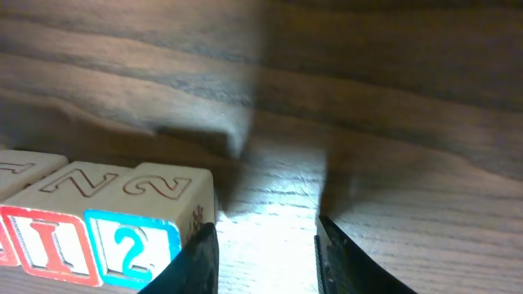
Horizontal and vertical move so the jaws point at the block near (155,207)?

1.2 inches to the left, 0.9 inches up

